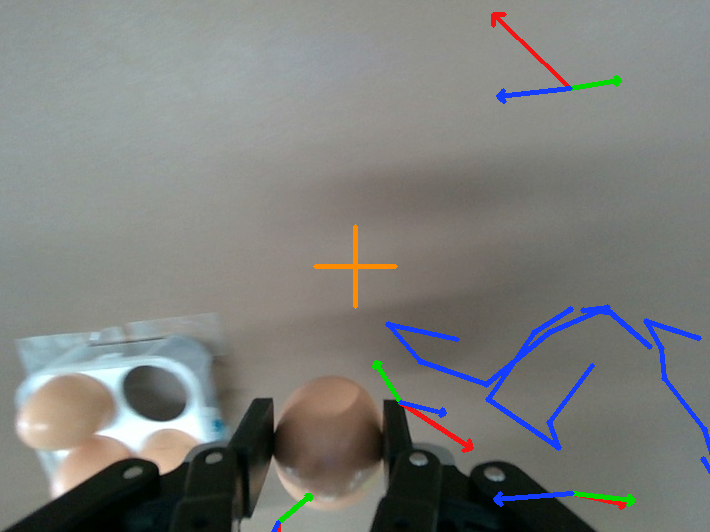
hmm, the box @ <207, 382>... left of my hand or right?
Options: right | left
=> left
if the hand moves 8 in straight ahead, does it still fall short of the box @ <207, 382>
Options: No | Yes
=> No
